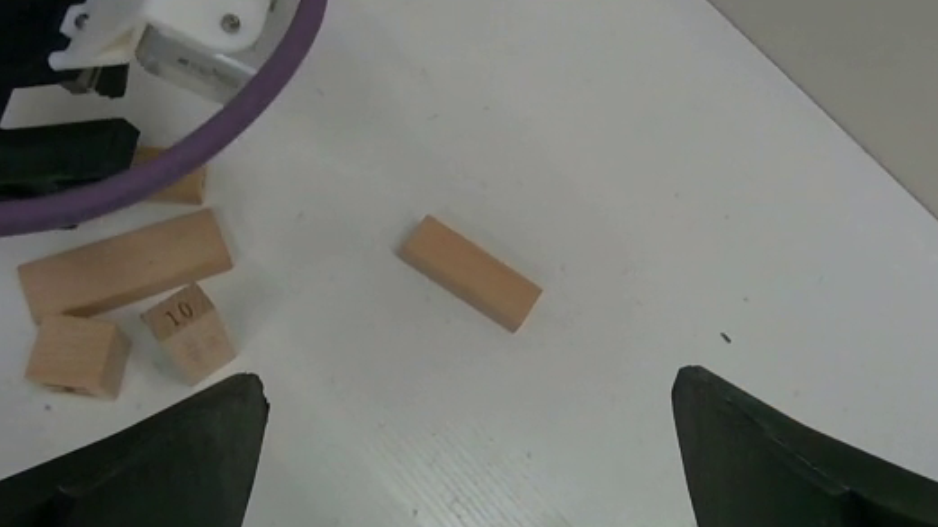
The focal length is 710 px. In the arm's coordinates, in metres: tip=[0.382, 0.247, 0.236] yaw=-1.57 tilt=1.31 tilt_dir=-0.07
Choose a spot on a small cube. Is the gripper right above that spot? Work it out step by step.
Small cube: at (80, 353)
Going straight down, the gripper lands at: (378, 514)
Gap right in the image ≈ -0.133 m
Gap up in the image ≈ 0.060 m
Image right, in the arm's axes = (cos(yaw), sin(yaw)) = (cos(-1.57), sin(-1.57)) = (0.001, -1.000)
Image up, in the arm's axes = (-sin(yaw), cos(yaw)) = (1.000, 0.001)
Move = gap right × image right + gap up × image up = -0.133 × (0.001, -1.000) + 0.060 × (1.000, 0.001) = (0.060, 0.133) m
New position = tip + move = (0.382, 0.247) + (0.060, 0.133) = (0.442, 0.380) m
Distance to move = √(0.060² + 0.133²) = 0.146 m
Lined up (within 0.02 m)? 0.146 ≥ 0.02, so no
